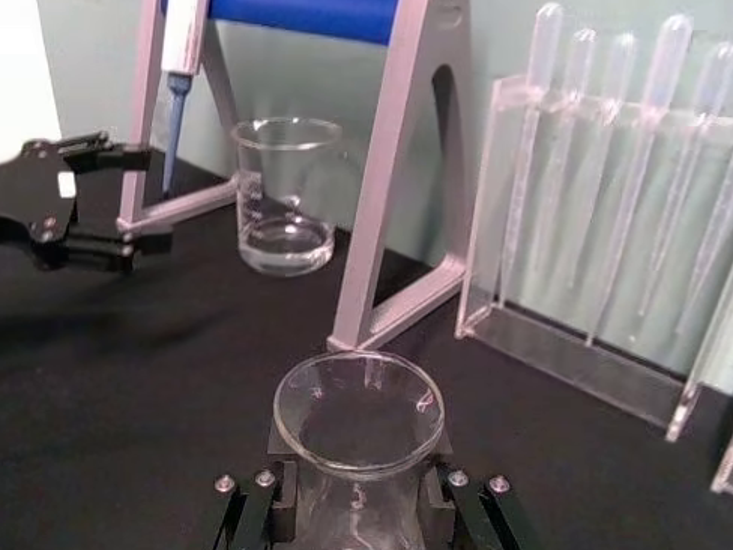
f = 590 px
Q: How far back from the lens is the flask at (359, 415)? (Use 'null' if it's out of view.)
A: ~0.167 m
Q: How far off is the point at (631, 120) from whoever took this picture?
A: ~0.330 m
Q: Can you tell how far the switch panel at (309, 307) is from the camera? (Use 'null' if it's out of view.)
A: null
